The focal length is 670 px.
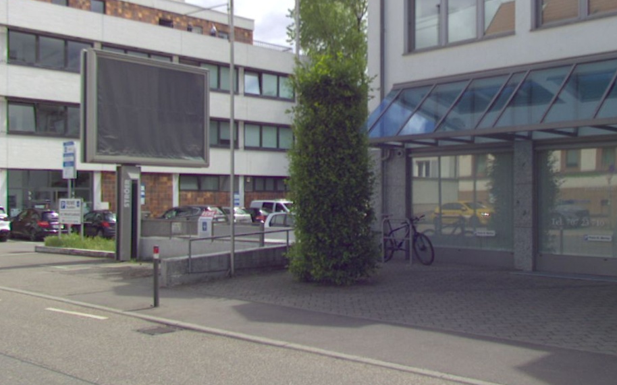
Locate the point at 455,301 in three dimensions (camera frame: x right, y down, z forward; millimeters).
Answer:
(2160, 1534, 9795)

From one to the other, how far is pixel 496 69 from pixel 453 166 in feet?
7.25

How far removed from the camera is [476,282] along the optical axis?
11486 mm

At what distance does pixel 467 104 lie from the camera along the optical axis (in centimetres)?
1359

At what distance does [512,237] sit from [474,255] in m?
0.85

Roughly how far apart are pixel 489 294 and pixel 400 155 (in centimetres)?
511

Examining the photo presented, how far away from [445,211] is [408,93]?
105 inches

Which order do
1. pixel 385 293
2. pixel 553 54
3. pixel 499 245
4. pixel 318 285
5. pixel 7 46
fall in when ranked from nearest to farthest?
1. pixel 385 293
2. pixel 318 285
3. pixel 553 54
4. pixel 499 245
5. pixel 7 46

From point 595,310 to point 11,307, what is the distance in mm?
8416

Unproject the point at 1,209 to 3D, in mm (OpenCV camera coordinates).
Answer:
(-13488, 735, 29773)

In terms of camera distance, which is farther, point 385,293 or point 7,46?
point 7,46

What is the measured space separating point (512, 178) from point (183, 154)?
9531 millimetres

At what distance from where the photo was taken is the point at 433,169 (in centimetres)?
1460

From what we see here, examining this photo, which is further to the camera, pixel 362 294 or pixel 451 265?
pixel 451 265

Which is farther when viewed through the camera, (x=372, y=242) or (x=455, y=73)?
(x=455, y=73)

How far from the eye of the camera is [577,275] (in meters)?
12.0

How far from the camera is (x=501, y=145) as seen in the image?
43.3ft

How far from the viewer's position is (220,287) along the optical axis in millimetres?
11566

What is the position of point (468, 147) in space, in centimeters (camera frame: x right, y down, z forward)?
(329, -90, 1374)

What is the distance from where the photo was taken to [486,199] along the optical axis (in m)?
13.6

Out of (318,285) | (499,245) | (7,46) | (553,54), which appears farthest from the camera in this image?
(7,46)

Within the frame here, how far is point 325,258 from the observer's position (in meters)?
11.3

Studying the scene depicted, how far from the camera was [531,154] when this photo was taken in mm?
12661
